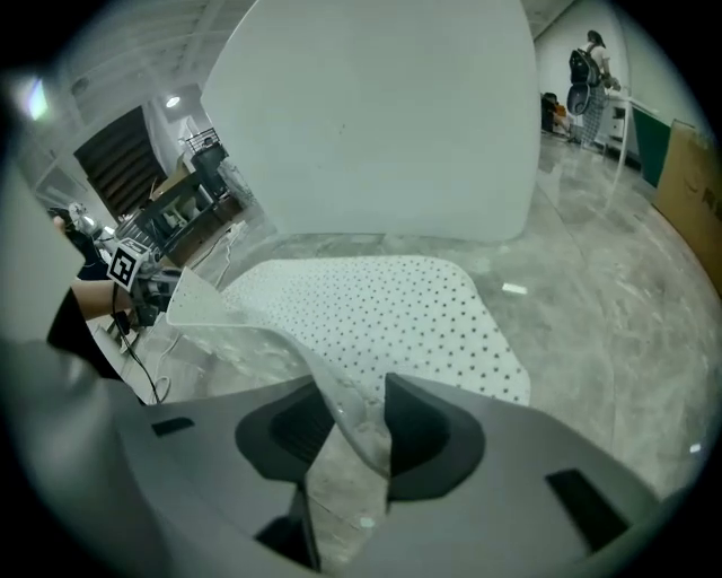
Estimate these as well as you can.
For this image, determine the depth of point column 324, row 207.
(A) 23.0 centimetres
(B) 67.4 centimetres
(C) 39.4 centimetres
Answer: C
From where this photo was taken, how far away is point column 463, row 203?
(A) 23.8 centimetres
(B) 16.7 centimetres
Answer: A
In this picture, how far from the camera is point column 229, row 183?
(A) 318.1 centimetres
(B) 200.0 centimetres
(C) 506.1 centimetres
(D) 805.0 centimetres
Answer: B
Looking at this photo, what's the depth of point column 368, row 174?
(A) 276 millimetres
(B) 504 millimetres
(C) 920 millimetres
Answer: A
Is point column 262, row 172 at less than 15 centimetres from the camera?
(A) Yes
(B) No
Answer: B
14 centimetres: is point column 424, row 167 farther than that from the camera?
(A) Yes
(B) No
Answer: A
